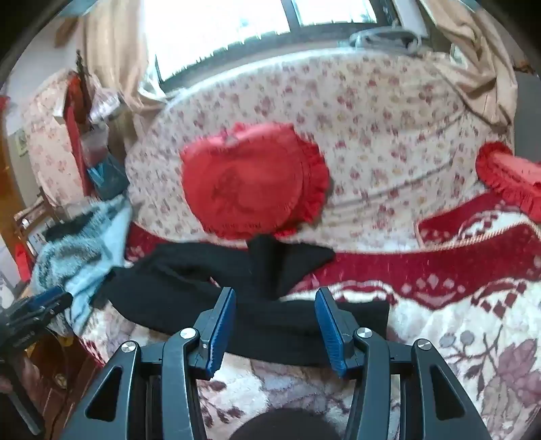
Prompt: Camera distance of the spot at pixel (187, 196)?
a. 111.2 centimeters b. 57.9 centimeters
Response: b.

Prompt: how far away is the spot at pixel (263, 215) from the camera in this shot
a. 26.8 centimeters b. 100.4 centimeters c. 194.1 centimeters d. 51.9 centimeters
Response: d.

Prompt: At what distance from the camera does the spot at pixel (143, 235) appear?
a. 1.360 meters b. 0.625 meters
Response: b.

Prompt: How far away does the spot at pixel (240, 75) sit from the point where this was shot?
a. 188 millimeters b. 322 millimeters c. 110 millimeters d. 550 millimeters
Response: d.

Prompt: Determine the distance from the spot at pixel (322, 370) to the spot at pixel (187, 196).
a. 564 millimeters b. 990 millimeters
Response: a.

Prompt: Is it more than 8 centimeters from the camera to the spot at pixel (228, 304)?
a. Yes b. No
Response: a.

